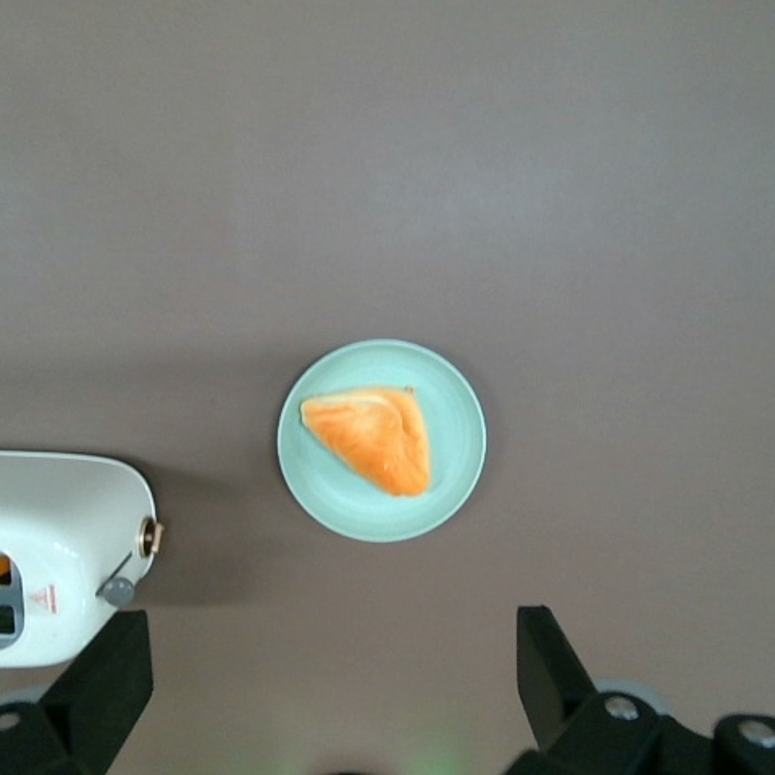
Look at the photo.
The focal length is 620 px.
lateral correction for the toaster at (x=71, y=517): left
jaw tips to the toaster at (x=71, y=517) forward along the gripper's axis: 0.327 meters
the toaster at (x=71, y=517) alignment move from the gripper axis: left: 0.236 meters, then down: 0.092 meters
